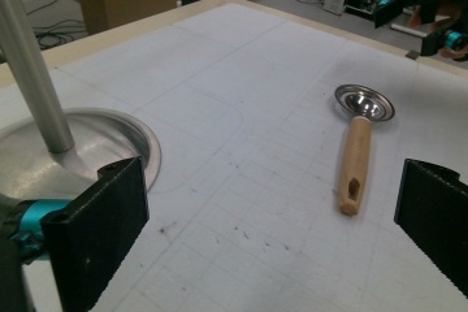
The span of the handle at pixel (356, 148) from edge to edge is 0.02 m.
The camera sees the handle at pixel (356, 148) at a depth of 0.27 m.
